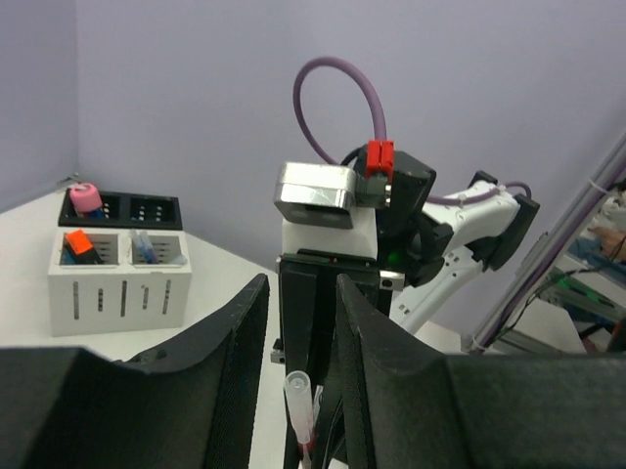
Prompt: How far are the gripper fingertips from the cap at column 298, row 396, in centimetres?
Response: I'd put it at 7.8 centimetres.

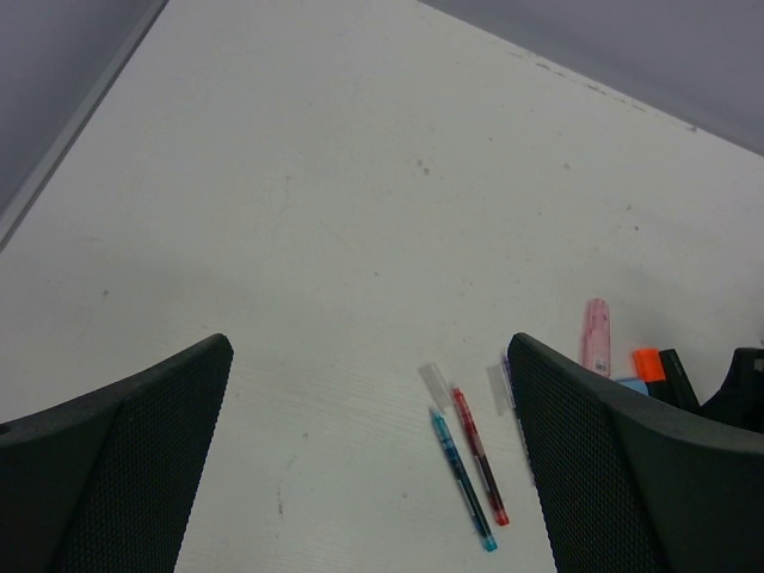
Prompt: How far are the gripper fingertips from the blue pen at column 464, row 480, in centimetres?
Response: I'd put it at 27.5 centimetres.

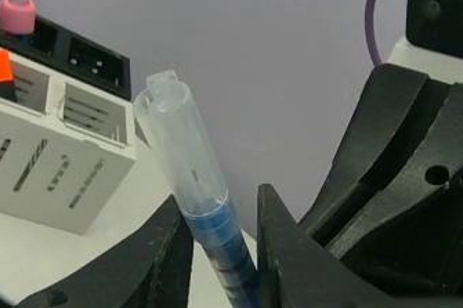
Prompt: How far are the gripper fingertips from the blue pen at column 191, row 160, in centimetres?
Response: I'd put it at 4.5 centimetres.

